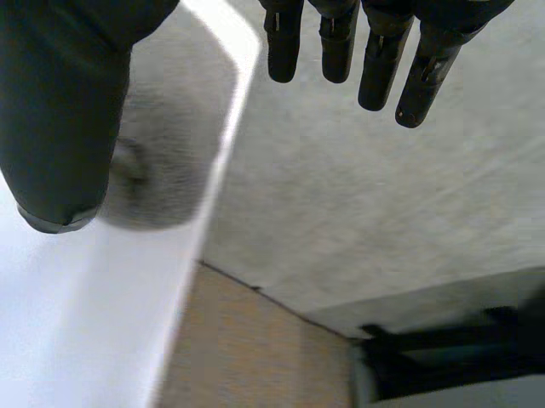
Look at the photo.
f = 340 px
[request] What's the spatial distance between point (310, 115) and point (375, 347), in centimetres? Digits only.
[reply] 103.0
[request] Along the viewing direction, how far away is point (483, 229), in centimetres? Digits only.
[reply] 83.2
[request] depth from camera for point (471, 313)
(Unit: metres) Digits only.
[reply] 1.114
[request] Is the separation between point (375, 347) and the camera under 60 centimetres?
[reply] No.
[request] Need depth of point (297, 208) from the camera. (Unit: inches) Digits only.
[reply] 33.3
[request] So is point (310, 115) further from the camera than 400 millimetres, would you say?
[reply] Yes.
